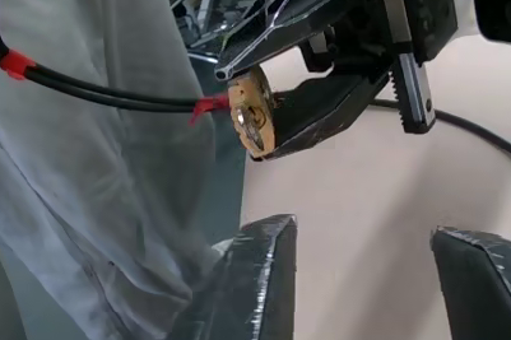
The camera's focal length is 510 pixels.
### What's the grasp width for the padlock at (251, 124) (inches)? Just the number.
0.5

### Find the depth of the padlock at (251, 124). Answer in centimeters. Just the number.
15.0

